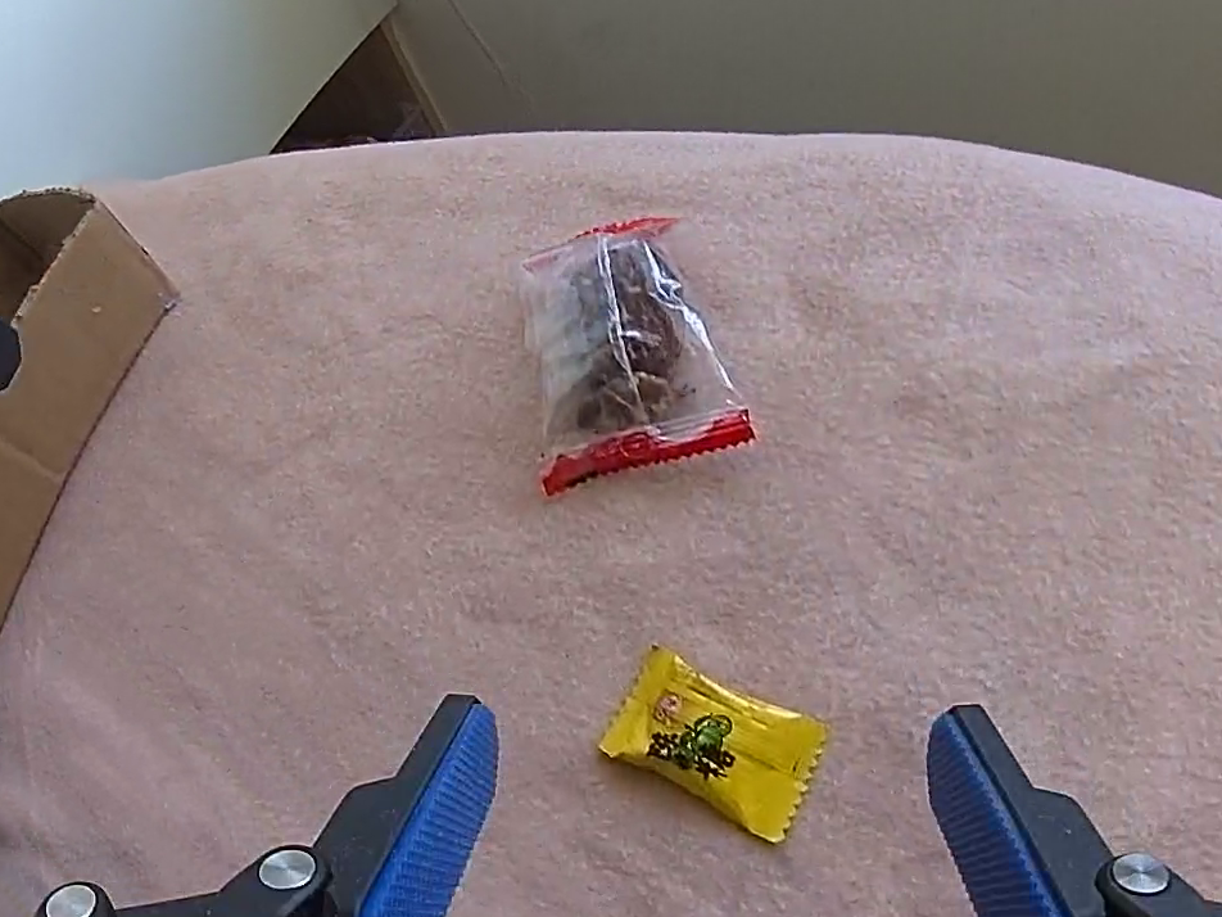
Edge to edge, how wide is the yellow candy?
About 2.4 cm.
